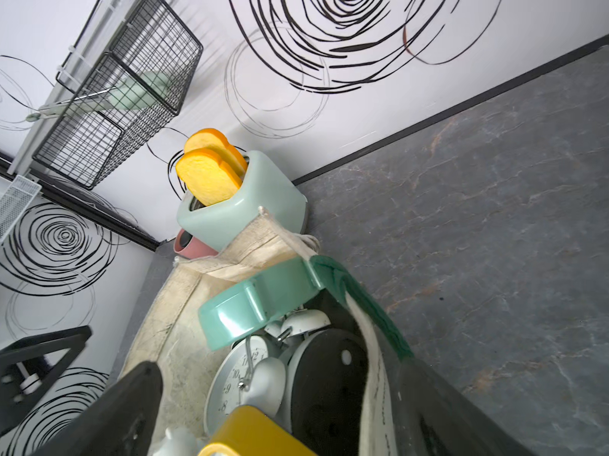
Prompt: Estimate the distance from the camera to the surface at (264, 372).
Response: 19.9 cm from the camera.

Prompt: Find the distance between the surface at (415, 377) and the camera.
Response: Looks like 9.2 cm.

Prompt: From the camera, how far is the surface at (392, 205)?
Response: I'd estimate 43.5 cm.

Prompt: Compared to the surface at (273, 395), how much farther from the lens is the surface at (533, 369)?
Response: Estimated 8.1 cm.

Prompt: If I'm looking through this camera, how far away is the surface at (402, 250)?
Response: I'd say 39.0 cm.

Prompt: From this vantage point, how far off is the surface at (98, 298)?
Response: Around 73.0 cm.

